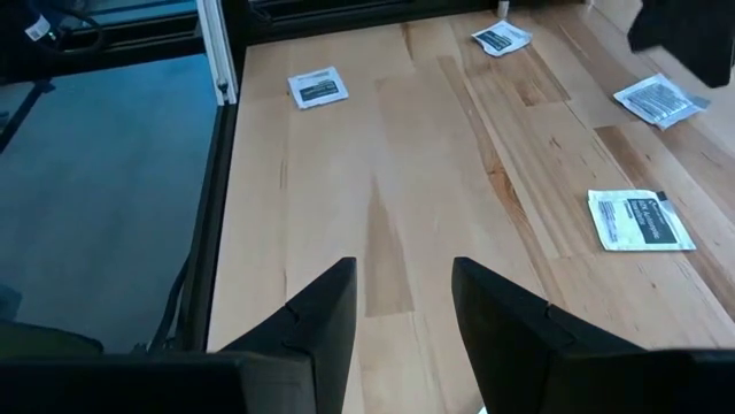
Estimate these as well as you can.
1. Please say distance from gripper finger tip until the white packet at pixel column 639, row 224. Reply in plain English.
Measured from the fingertips, the white packet at pixel column 639, row 224 is 226 mm away.
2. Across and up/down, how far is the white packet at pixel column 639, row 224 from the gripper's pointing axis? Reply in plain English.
Aligning the claw with the white packet at pixel column 639, row 224 in the gripper's frame takes 172 mm to the right and 45 mm down.
